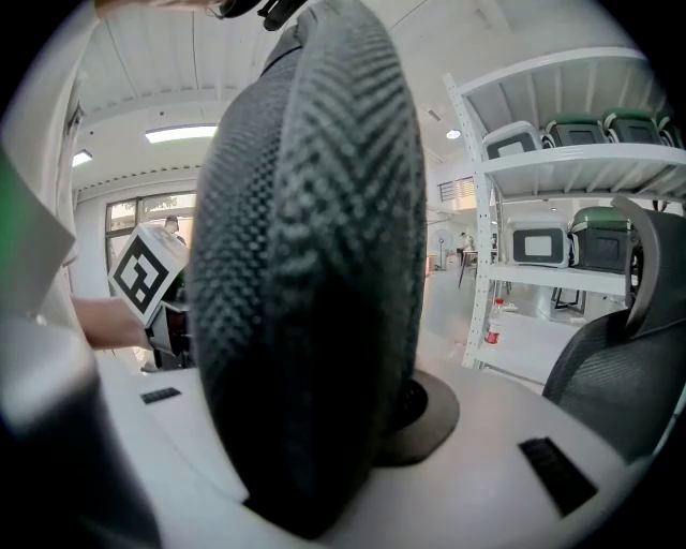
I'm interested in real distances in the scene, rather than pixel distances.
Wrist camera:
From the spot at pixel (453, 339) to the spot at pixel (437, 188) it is 22.2 feet.
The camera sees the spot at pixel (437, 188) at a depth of 18.9 feet.
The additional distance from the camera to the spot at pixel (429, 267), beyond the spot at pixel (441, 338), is 13.3 feet.
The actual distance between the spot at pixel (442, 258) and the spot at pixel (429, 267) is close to 2.2 feet.
